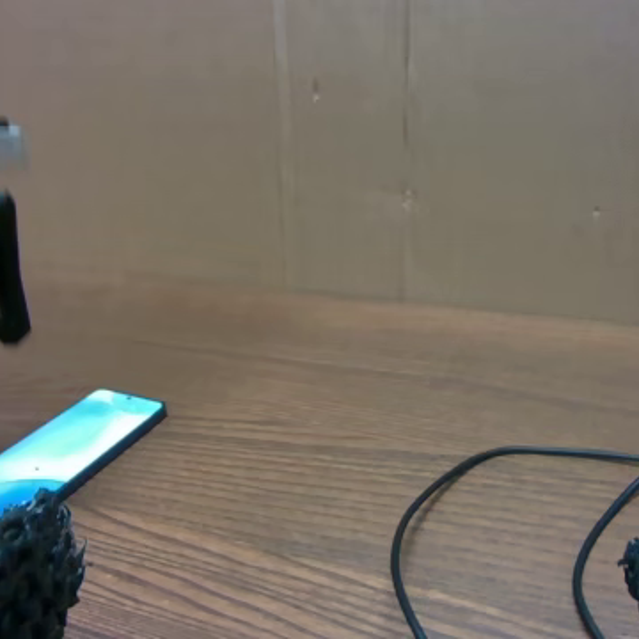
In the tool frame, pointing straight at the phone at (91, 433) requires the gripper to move down.
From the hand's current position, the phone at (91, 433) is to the left.
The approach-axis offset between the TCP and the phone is 28 cm.
